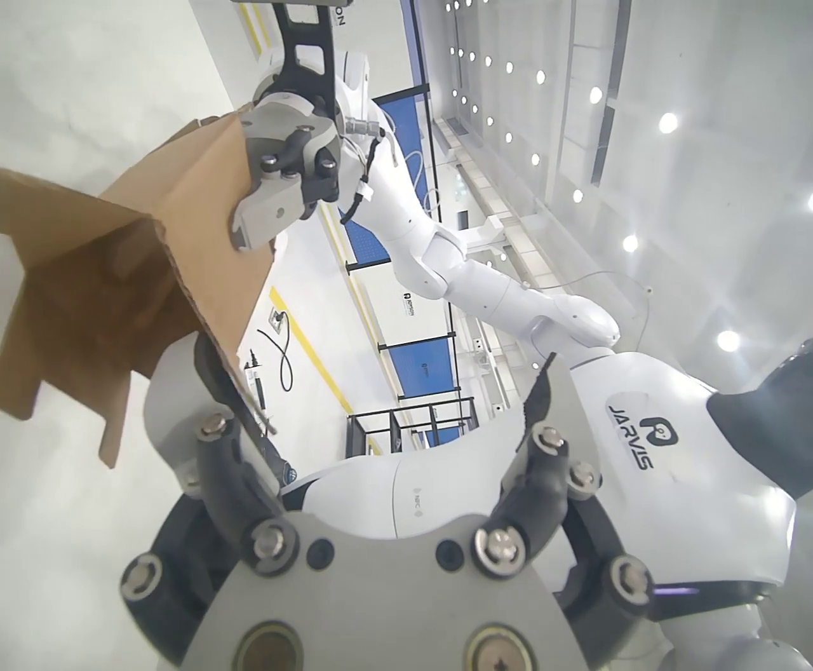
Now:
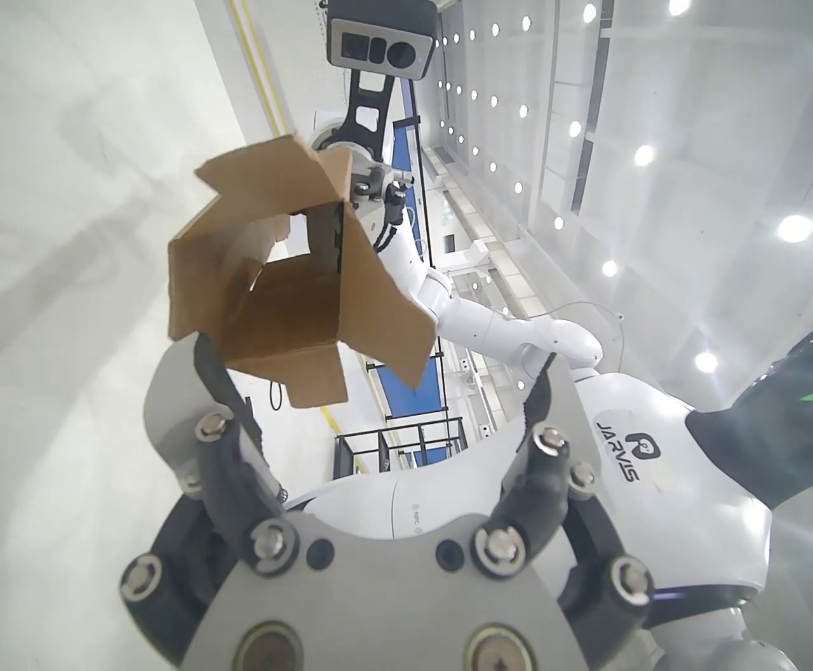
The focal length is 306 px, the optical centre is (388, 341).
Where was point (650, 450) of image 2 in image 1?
[667, 435]
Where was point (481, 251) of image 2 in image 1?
[495, 228]
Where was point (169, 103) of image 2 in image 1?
[148, 71]
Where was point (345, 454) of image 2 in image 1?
[357, 433]
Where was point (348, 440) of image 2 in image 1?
[360, 419]
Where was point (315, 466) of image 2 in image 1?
[327, 445]
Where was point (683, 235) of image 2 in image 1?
[708, 208]
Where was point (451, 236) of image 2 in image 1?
[464, 213]
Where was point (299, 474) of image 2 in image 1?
[311, 452]
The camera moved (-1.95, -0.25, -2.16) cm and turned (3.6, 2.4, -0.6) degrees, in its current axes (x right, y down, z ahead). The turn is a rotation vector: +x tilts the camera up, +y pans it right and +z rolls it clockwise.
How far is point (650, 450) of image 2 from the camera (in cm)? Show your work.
Match in image 1: (667, 435)
Lens distortion: too large to triangulate
Depth by eye ~ 31.8 cm
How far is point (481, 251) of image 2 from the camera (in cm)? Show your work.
Match in image 1: (495, 228)
Lens distortion: small
Corrected for the turn = (495, 228) rotated by (-3.6, -2.4, 0.6) degrees = (480, 252)
Disparity in x = 480 - 481 = -1 px, too small to triangulate
Depth by eye ~ 613.4 cm
